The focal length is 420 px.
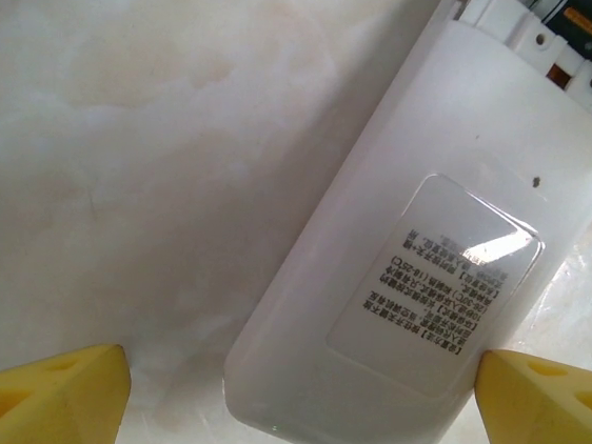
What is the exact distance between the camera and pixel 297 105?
9.2 cm

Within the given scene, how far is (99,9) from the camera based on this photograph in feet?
0.278

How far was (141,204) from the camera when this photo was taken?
9.3 centimetres

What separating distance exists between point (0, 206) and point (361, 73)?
85 millimetres

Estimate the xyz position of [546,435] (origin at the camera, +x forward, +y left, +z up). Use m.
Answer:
(0.069, -0.042, -0.036)

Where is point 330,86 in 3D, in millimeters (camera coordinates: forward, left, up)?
(92, -8, 30)

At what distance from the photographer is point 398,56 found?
0.304 feet

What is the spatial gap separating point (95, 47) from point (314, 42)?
0.152ft

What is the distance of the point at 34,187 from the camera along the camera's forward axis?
0.295ft

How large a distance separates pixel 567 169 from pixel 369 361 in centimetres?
5.7

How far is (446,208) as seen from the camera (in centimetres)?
8.2

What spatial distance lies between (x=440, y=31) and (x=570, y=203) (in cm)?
4.5

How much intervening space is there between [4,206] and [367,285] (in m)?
0.080

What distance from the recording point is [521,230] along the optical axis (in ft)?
0.279

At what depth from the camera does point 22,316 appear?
0.311ft

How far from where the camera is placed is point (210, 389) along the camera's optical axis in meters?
0.103

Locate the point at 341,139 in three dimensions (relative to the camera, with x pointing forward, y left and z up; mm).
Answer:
(95, -11, 19)

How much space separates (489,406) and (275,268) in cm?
5.6
